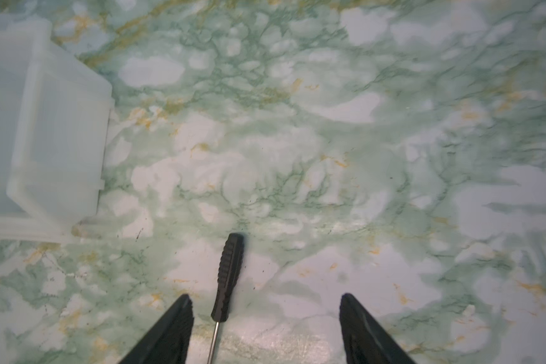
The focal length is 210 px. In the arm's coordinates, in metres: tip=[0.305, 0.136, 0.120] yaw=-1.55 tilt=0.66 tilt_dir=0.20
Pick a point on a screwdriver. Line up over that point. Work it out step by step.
Screwdriver: at (231, 261)
Going straight down, the gripper lands at: (273, 262)
Offset right in the image ≈ -0.037 m
Offset up in the image ≈ 0.003 m
Image right, in the arm's axes = (cos(yaw), sin(yaw)) = (cos(-1.55), sin(-1.55)) = (0.021, -1.000)
Image up, in the arm's axes = (-sin(yaw), cos(yaw)) = (1.000, 0.021)
Move = offset right × image right + offset up × image up = -0.037 × (0.021, -1.000) + 0.003 × (1.000, 0.021) = (0.002, 0.037) m
Goal = tip + move = (0.305, 0.136) + (0.002, 0.037) = (0.307, 0.173) m
Distance to move = √(0.002² + 0.037²) = 0.037 m
Lined up already (within 0.02 m)? 0.037 ≥ 0.02, so no
